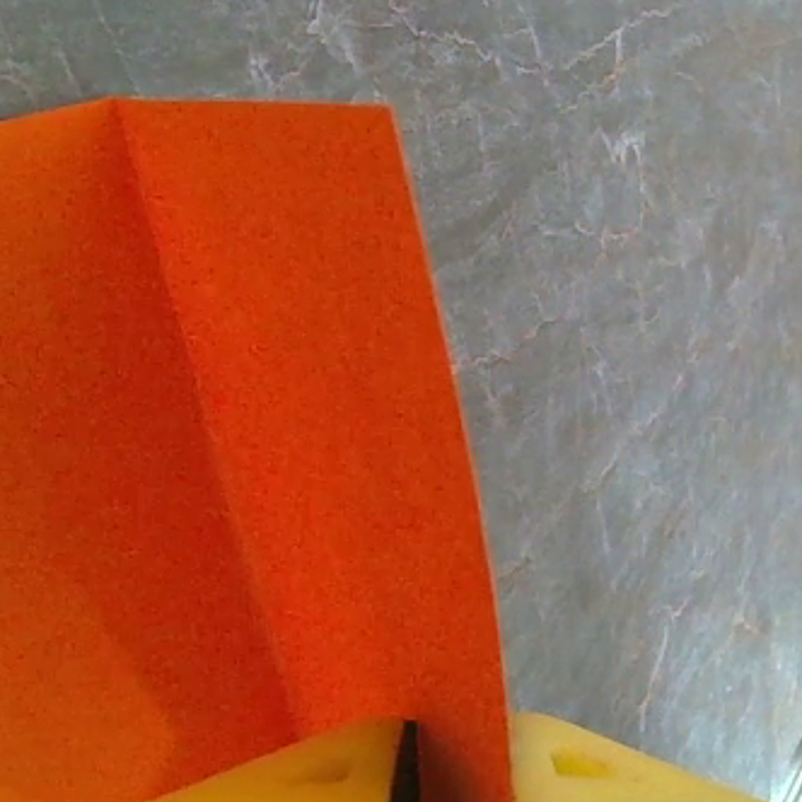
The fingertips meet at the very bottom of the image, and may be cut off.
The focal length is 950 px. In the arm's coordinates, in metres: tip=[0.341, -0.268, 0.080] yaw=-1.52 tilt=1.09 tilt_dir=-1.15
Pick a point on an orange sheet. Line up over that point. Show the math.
Orange sheet: at (83, 503)
Where the gripper would land: (69, 662)
Gap right in the picture ≈ 0.003 m
Gap up in the picture ≈ 0.021 m
Picture right, in the arm's axes = (cos(yaw), sin(yaw)) = (cos(-1.52), sin(-1.52)) = (0.051, -0.999)
Picture up, in the arm's axes = (-sin(yaw), cos(yaw)) = (0.999, 0.051)
Move = gap right · picture right + gap up · picture up = 0.003 · (0.051, -0.999) + 0.021 · (0.999, 0.051) = (0.021, -0.002) m
New position = tip + move = (0.341, -0.268) + (0.021, -0.002) = (0.362, -0.270) m
Distance to move = √(0.021² + (-0.002)²) = 0.021 m
Lined up before moving (within 0.02 m)? 0.021 ≥ 0.02, so no
